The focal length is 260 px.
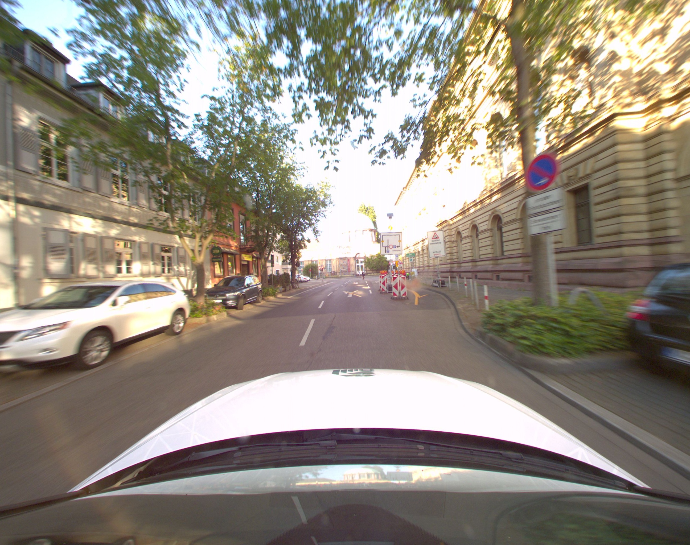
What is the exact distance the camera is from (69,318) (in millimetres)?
4798

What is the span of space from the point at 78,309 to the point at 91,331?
51 cm

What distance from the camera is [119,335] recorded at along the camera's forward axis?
228 inches

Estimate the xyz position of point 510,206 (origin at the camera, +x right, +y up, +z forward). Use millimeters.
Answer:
(8774, 3453, 14120)

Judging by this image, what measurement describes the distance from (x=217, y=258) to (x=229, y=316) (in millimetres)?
9294

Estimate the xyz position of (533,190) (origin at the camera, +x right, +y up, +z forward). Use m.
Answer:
(3.13, 1.36, 4.40)

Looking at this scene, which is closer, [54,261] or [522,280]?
[54,261]

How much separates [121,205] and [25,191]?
3.53 meters

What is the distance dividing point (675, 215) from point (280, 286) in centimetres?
2253

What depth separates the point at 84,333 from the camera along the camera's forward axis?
494cm

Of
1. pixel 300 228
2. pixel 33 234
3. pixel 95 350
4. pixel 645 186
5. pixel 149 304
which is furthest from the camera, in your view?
pixel 300 228

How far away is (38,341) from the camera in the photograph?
14.6 ft

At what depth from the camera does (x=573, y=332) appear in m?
3.80

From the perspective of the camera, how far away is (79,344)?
15.8 ft

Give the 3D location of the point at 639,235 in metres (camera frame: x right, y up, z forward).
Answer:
(8.89, 1.09, 7.92)

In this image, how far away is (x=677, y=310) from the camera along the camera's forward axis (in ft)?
9.09

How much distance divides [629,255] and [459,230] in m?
13.8

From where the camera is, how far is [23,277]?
8434 mm

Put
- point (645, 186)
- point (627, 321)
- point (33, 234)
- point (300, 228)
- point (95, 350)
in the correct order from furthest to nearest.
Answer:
point (300, 228) → point (33, 234) → point (645, 186) → point (95, 350) → point (627, 321)

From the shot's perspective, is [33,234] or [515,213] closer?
[33,234]

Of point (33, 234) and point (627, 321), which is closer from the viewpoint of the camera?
point (627, 321)

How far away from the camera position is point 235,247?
75.1 ft

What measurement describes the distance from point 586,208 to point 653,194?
193 cm
